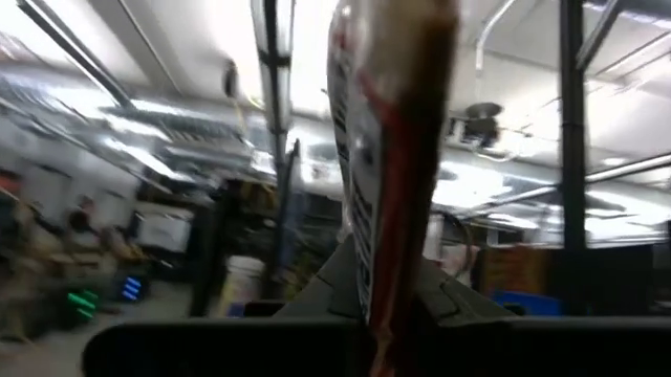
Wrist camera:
please estimate depth for pixel (317, 163)
Reply in plain English.
The camera's distance to pixel (317, 163) comes out to 4.22 metres.
please estimate depth for pixel (47, 294)
Reply in plain English.
The camera's distance to pixel (47, 294) comes out to 3.69 metres.
please estimate depth for pixel (630, 68)
Reply in plain English.
The camera's distance to pixel (630, 68) comes out to 2.44 metres.
please estimate depth for pixel (106, 151)
Reply in plain English.
The camera's distance to pixel (106, 151) comes out to 4.66 metres.
please estimate depth for pixel (152, 66)
Reply in plain English.
The camera's distance to pixel (152, 66) comes out to 3.39 metres.
